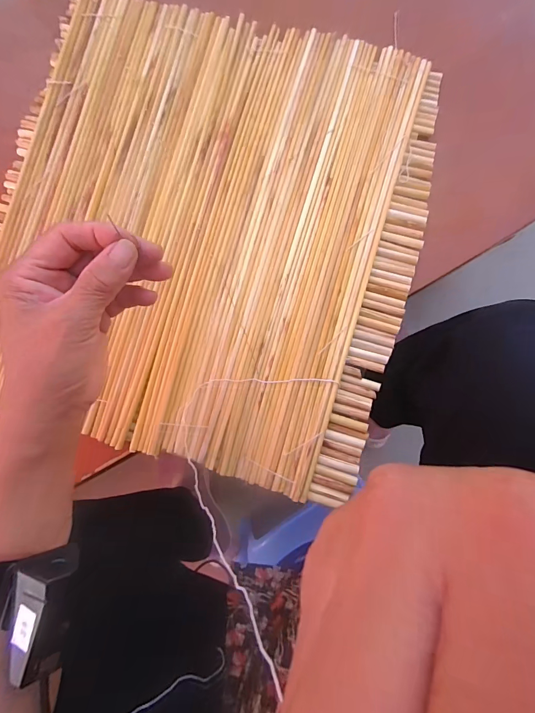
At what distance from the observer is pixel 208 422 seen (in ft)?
1.250

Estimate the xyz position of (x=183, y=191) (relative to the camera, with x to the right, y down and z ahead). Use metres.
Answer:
(-0.098, -0.189, 0.421)

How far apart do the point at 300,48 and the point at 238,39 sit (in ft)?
0.245

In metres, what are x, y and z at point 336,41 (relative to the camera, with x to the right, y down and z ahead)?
(0.080, -0.367, 0.427)

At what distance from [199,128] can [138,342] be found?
260mm

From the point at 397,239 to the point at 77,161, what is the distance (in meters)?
0.380

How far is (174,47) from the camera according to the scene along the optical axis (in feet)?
1.424

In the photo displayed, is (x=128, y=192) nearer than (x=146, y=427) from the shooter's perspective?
No

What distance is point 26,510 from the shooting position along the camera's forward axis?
0.739 ft

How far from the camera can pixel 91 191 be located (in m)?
0.425

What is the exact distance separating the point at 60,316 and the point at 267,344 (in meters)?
0.212

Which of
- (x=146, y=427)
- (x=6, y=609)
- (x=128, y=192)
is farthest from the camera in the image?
(x=128, y=192)

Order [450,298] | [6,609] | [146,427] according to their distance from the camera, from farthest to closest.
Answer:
[450,298] → [146,427] → [6,609]

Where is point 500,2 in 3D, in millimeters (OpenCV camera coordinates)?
(276, -421, 437)

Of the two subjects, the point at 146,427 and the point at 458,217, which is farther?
the point at 458,217

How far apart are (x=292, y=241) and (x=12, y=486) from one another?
33.0 cm

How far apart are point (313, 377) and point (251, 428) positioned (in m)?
0.082

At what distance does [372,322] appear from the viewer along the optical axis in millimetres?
393

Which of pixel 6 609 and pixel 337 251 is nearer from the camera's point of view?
pixel 6 609

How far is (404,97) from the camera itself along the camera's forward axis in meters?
0.420

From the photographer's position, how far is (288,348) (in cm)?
38.7

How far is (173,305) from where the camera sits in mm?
398

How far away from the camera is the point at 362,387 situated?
1.274 ft
